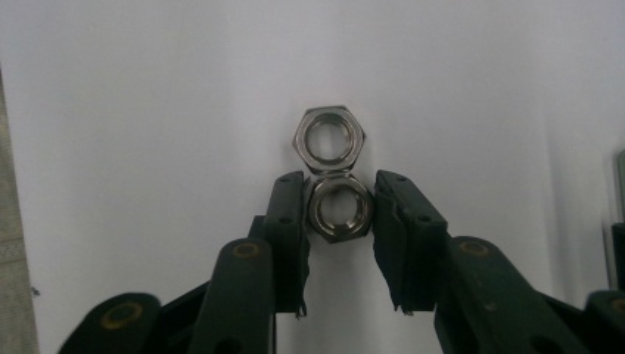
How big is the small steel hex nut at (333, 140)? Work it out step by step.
Physical span ≈ 1.9 cm
Endpoints: (294, 140), (363, 140)
Span in pixels = 363 - 294 = 69 px
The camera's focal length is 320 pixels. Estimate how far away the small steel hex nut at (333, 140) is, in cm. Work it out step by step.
Depth = focal length · physical span / span in pixels = 320 · 1.9 / 69 = 8.8 cm
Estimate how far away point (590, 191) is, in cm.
11.1
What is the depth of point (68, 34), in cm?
11.0
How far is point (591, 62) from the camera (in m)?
0.110
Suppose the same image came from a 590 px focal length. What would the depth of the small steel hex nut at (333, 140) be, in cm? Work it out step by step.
Depth = focal length · physical span / span in pixels = 590 · 1.9 / 69 = 16.2 cm
